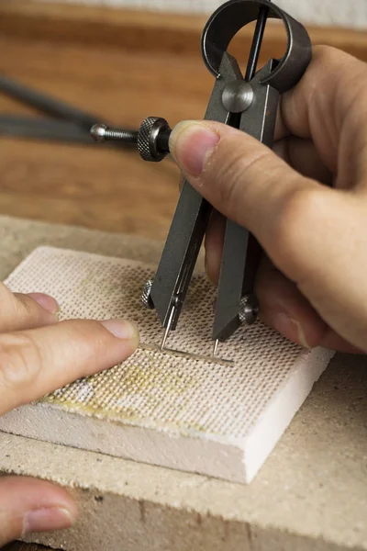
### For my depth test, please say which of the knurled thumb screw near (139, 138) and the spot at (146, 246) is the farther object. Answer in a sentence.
It's the spot at (146, 246).

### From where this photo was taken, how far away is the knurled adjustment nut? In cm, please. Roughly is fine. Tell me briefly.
Somewhere near 38 cm.

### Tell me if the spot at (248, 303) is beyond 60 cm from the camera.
no

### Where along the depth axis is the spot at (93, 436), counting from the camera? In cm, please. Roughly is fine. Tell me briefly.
Somewhere near 38 cm.

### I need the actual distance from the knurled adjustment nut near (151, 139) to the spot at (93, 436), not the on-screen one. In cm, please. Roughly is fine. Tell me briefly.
Straight line: 9 cm.

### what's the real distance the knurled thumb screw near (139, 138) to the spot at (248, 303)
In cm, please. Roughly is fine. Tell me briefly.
Approximately 6 cm.

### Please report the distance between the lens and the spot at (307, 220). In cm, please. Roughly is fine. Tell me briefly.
Roughly 34 cm from the viewpoint.

